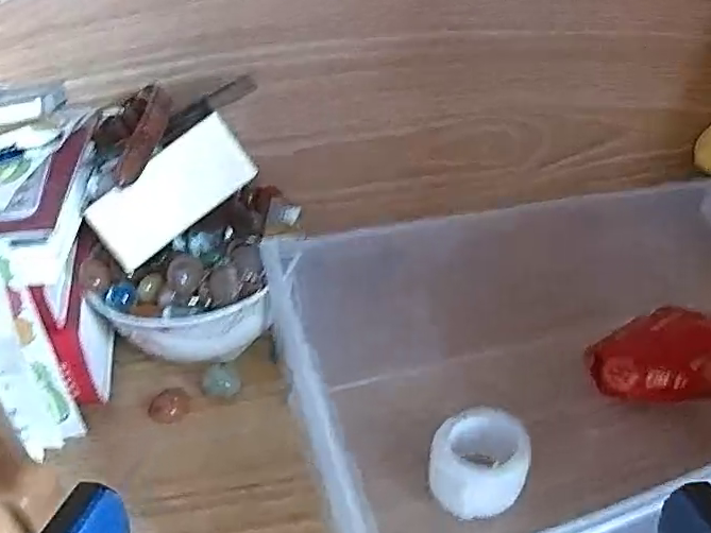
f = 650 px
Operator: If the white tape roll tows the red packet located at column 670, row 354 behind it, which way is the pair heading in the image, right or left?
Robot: Left.
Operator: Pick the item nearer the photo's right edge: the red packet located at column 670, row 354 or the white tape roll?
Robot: The red packet.
